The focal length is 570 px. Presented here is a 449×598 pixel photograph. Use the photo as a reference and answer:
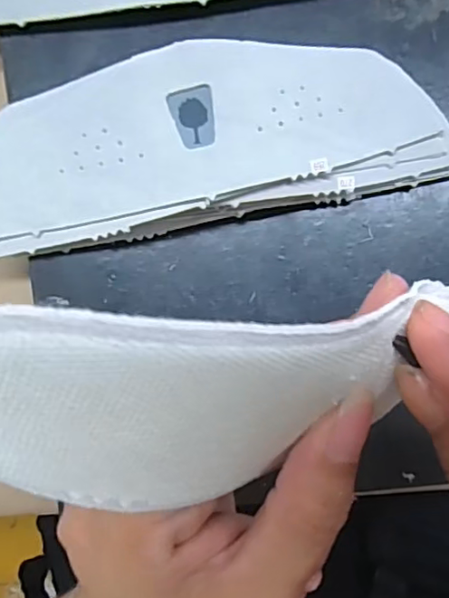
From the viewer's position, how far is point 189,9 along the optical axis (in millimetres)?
265

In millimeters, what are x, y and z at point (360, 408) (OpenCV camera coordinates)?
(33, 26, 132)

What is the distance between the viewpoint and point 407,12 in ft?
0.87

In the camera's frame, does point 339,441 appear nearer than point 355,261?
Yes

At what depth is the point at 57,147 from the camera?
254 millimetres

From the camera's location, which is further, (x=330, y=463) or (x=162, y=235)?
(x=162, y=235)

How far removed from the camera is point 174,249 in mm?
275

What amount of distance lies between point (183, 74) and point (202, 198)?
0.05 metres

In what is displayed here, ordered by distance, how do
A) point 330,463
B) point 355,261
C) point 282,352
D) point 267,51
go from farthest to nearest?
1. point 355,261
2. point 267,51
3. point 330,463
4. point 282,352

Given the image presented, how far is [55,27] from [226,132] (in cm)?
9.7

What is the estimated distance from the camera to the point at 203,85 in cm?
23.9

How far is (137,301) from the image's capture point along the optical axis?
10.85 inches

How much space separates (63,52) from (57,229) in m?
0.08

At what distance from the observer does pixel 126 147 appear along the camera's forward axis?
0.806ft

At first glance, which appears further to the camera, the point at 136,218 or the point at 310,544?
the point at 136,218

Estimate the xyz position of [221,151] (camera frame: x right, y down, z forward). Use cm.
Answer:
(0.0, -5.9, 24.1)

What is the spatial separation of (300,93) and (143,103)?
0.06 metres

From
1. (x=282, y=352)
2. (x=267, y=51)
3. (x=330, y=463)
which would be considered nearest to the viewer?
(x=282, y=352)

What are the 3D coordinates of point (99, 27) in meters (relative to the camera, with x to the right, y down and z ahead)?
(-0.053, -0.118, 0.274)

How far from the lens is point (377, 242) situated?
0.873 ft

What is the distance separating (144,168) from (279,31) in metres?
0.09

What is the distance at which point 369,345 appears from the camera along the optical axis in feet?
0.37

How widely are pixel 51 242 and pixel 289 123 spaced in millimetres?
115
